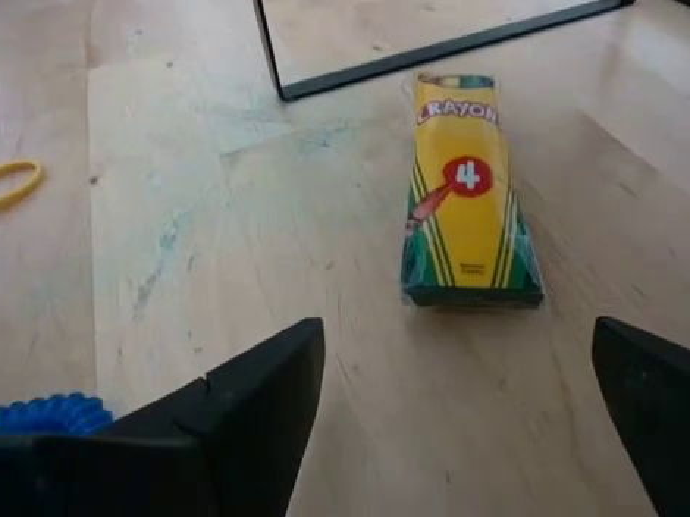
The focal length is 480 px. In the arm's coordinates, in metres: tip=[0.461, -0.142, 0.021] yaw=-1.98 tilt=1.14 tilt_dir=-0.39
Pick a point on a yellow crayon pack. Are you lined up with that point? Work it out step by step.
Yellow crayon pack: pixel (467, 196)
Spot straight below the gripper: (454, 374)
Gap right in the image: about 0.006 m
Gap up in the image: about 0.042 m
Image right, in the arm's axes = (cos(yaw), sin(yaw)) = (cos(-1.98), sin(-1.98)) = (-0.398, -0.917)
Image up, in the arm's axes = (-sin(yaw), cos(yaw)) = (0.917, -0.398)
Move = gap right * image right + gap up * image up = 0.006 * (-0.398, -0.917) + 0.042 * (0.917, -0.398) = (0.036, -0.022) m
Goal = tip + move = (0.461, -0.142) + (0.036, -0.022) = (0.497, -0.164) m
Length of the move = sqrt(0.036^2 + (-0.022)^2) = 0.042 m
Lined up (within 0.02 m)? 0.042 >= 0.02, so no
